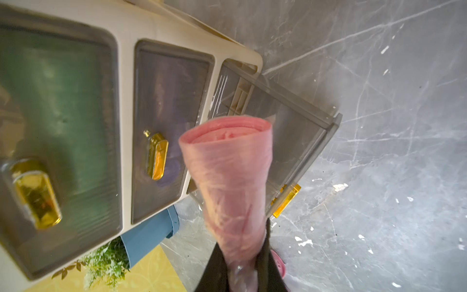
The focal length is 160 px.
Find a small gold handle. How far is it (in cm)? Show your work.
Position in the image: (158, 142)
Edges: (148, 155), (166, 157)
Apparent span = sqrt((166 - 148)**2 + (157 - 155)**2) = 18 px
Real span ~ 1.7 cm
Depth = focal length * real span / apparent span = 160 * 1.7 / 18 = 15.1 cm
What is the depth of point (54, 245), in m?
0.136
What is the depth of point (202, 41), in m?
0.141
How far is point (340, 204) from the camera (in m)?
0.198
